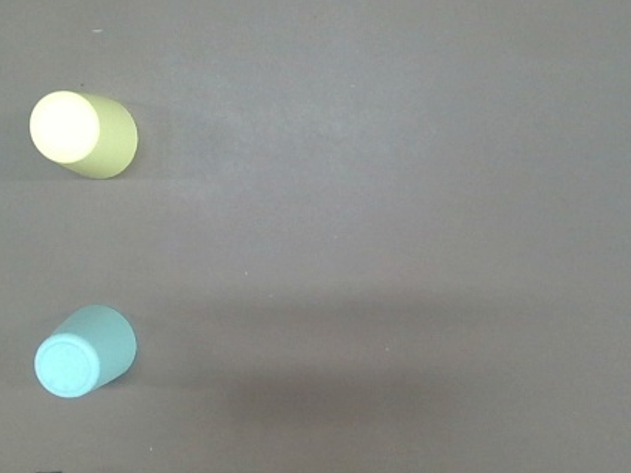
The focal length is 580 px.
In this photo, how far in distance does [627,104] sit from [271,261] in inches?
13.97

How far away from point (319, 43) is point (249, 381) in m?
0.324

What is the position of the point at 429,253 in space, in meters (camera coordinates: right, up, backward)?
(0.107, -0.017, -0.552)

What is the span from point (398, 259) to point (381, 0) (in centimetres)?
23.5

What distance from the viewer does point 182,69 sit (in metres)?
0.535

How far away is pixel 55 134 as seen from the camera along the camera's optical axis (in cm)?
43.7

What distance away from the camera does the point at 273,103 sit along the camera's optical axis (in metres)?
0.539

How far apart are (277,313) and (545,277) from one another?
0.840 feet

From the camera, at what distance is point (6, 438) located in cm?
54.8

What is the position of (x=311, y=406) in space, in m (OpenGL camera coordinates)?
(-0.004, -0.168, -0.557)

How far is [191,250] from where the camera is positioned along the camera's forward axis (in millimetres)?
544

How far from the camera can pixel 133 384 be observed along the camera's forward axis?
550mm

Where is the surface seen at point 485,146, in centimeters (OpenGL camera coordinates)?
(15.6, 8.2, -54.8)

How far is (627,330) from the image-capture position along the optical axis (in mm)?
561

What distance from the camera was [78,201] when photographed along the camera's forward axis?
538 mm

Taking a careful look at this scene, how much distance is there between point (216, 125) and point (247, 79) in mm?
51

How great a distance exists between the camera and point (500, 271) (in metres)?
0.554

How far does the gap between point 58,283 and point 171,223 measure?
0.414 feet
